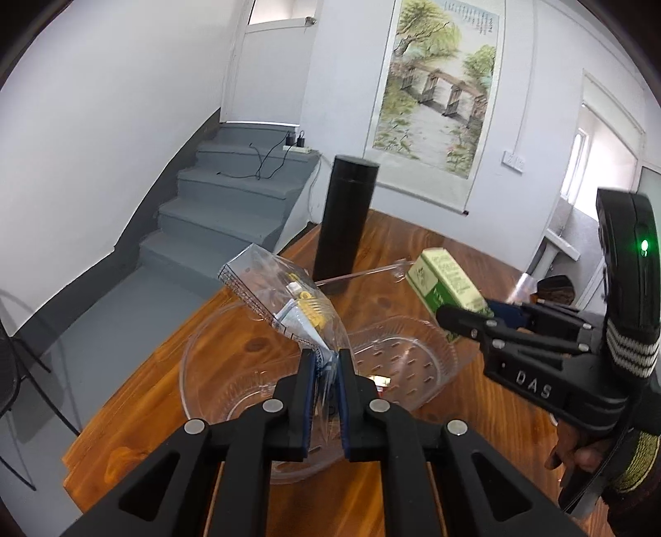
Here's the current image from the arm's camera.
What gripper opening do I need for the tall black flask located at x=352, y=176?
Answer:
5.7 cm
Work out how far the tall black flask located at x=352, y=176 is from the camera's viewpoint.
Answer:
29.6 cm
